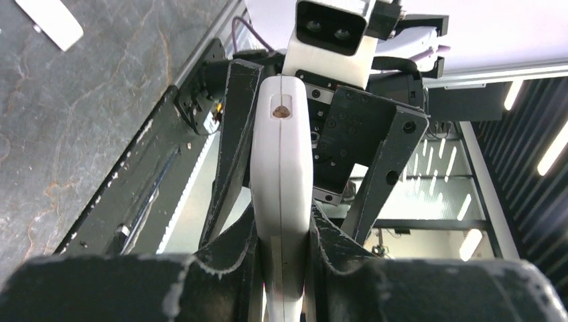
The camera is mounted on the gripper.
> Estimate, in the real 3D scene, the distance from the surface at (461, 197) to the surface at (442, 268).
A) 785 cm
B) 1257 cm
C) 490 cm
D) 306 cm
C
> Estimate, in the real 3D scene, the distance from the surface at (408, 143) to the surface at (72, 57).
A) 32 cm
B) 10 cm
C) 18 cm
A
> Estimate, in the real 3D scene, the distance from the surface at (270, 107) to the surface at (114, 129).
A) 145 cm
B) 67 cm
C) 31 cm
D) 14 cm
C
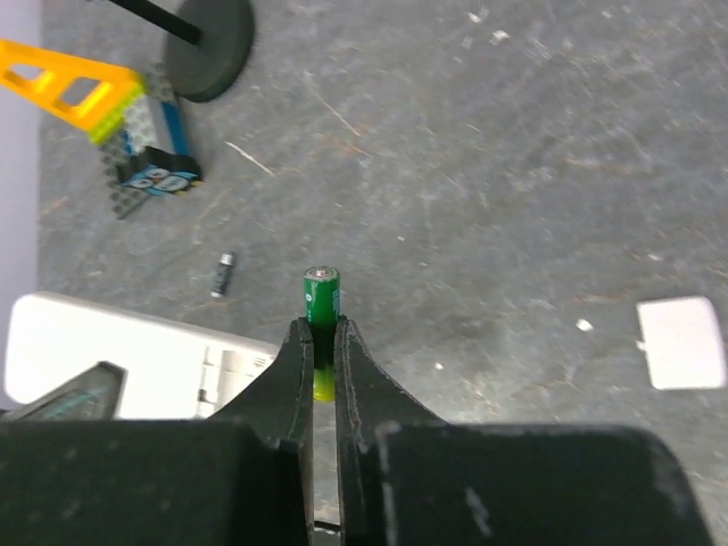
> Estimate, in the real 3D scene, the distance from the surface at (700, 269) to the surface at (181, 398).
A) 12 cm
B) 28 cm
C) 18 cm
B
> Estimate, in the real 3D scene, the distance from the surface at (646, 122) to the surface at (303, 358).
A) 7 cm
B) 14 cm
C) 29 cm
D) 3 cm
C
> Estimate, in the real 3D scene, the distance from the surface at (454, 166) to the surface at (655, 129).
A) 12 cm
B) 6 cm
A
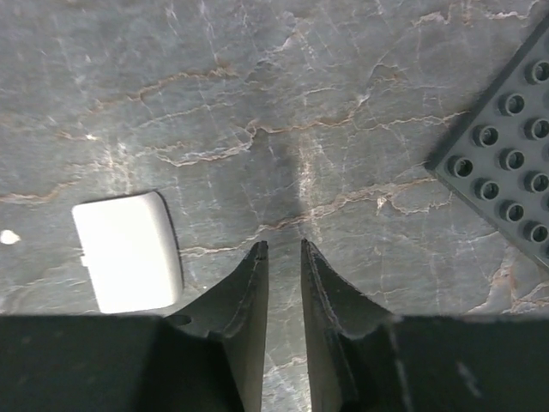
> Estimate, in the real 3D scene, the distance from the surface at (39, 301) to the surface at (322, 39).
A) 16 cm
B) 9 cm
A
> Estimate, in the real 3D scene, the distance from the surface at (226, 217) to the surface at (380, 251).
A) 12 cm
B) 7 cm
B
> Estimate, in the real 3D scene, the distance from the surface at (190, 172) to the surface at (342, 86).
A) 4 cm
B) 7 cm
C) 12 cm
B
